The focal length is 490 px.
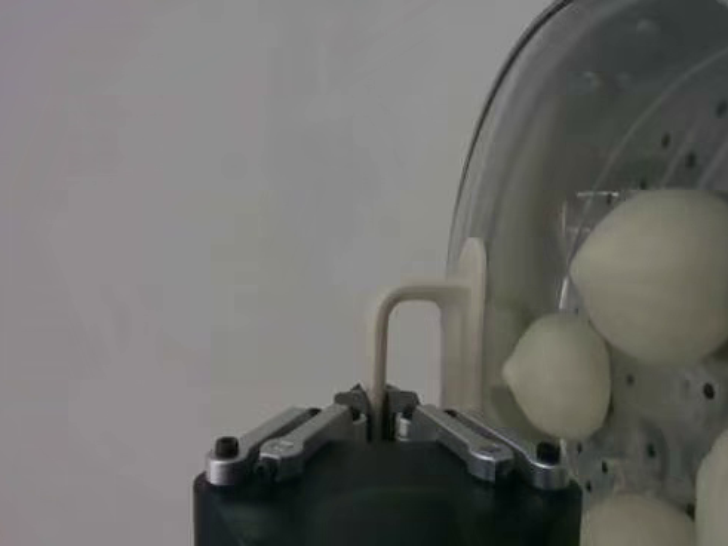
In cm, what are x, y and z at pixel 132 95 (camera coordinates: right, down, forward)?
(-22.0, -16.8, 45.6)

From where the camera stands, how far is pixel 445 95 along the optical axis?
48.9 cm

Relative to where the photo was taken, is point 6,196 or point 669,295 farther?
point 6,196

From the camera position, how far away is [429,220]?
498mm

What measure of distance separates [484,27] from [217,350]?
42.2 cm

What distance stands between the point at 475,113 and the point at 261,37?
222 millimetres

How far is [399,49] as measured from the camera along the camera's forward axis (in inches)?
18.93

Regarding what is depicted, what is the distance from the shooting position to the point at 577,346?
0.949 ft

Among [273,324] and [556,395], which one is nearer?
[556,395]

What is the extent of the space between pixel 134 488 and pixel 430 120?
489 mm

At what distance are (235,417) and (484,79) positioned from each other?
1.405 ft

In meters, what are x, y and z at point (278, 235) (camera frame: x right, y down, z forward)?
(-0.087, -0.038, 0.488)

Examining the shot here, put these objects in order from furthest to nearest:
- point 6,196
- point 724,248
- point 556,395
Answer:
point 6,196, point 556,395, point 724,248

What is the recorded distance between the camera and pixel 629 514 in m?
0.216

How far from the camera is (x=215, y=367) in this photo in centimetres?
49.8

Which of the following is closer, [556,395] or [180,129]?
[556,395]

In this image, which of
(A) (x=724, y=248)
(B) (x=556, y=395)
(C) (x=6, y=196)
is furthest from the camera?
(C) (x=6, y=196)

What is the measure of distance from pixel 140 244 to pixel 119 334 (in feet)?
0.310

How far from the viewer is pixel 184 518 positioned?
1.673 ft

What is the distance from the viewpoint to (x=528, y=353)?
29.9 centimetres

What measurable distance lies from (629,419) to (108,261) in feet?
1.495

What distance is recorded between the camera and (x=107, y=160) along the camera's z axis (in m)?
0.462

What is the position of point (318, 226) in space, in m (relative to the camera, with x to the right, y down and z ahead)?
(-0.047, -0.047, 0.490)
